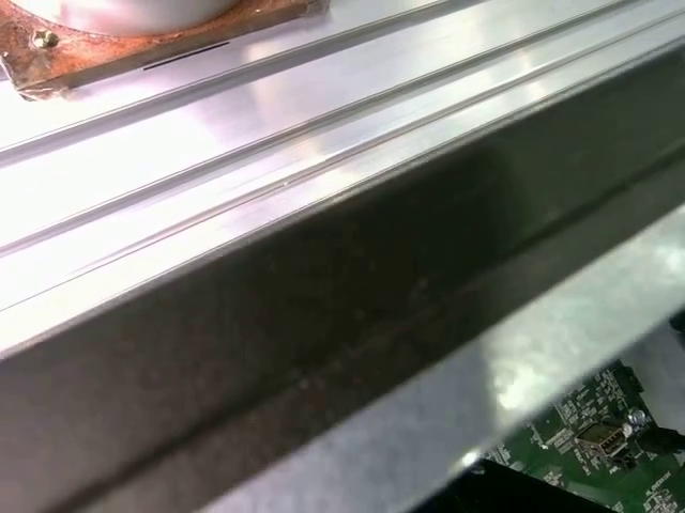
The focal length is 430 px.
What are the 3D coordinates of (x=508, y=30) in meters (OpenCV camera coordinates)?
(0.101, -0.138, 0.252)

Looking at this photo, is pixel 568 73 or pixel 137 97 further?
pixel 568 73

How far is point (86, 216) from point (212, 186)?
5.5 cm

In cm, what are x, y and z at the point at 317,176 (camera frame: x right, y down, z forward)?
(-1.1, -4.1, 20.7)

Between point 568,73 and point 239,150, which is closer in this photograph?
point 239,150

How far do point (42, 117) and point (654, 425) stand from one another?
315 millimetres

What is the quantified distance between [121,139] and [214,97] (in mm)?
48

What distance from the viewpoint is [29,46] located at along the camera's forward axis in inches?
7.24

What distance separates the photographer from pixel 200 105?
204mm

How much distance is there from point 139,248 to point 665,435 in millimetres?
250

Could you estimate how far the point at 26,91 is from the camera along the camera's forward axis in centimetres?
18.3

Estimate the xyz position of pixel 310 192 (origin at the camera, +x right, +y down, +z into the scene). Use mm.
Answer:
(-14, -33, 203)

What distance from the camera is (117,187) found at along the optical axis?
0.19 m

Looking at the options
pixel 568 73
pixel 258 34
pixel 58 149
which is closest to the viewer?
pixel 58 149

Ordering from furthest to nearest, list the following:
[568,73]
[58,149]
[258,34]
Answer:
1. [568,73]
2. [258,34]
3. [58,149]

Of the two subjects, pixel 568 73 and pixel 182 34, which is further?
pixel 568 73

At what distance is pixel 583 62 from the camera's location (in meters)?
0.26

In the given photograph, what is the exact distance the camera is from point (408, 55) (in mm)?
235

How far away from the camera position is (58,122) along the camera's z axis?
188 millimetres

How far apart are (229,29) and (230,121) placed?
0.158 ft

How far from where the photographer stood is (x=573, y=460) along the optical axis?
187 mm

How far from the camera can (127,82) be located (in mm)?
198
